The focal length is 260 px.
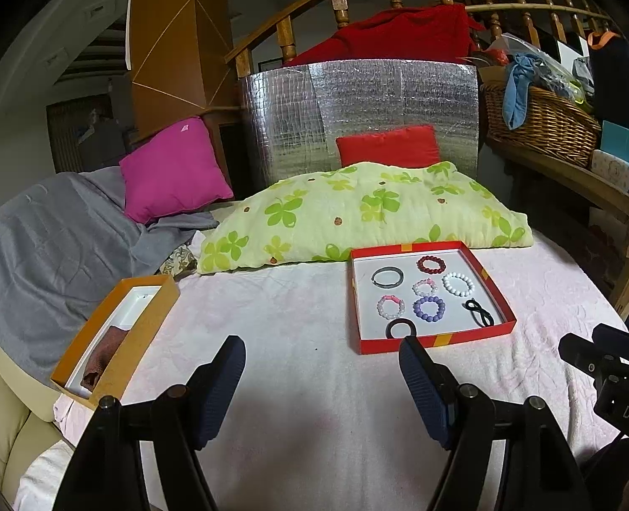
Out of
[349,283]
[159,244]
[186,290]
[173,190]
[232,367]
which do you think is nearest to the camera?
[232,367]

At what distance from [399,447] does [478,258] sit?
463 mm

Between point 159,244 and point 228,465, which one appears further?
point 159,244

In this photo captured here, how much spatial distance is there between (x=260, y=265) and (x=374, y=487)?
0.513 meters

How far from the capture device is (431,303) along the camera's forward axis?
41.8 cm

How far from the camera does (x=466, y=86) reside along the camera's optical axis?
755mm

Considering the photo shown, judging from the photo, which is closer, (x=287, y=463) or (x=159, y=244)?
(x=287, y=463)

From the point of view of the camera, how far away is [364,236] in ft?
1.857

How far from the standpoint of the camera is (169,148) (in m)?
0.749

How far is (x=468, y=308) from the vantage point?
0.387 m

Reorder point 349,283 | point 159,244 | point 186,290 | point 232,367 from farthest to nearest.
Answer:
1. point 159,244
2. point 186,290
3. point 349,283
4. point 232,367

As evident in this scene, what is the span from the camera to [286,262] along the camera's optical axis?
0.605 meters

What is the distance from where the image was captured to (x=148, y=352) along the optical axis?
16.34 inches

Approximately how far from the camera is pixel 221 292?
55.0 cm

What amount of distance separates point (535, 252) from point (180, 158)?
1.123 m

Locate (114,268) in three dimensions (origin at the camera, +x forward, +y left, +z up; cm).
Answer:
(57.4, 56.9, -2.7)

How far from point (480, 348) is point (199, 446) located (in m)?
0.400

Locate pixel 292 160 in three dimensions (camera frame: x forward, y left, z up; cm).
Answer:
(110.6, 10.2, 43.0)

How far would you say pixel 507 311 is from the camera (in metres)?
0.339

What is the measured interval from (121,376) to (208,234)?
49.9 cm

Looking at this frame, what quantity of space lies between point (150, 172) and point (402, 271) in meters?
0.844

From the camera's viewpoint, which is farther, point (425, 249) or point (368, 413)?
point (425, 249)

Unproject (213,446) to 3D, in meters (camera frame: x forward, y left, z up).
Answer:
(0.251, 0.136, -0.248)
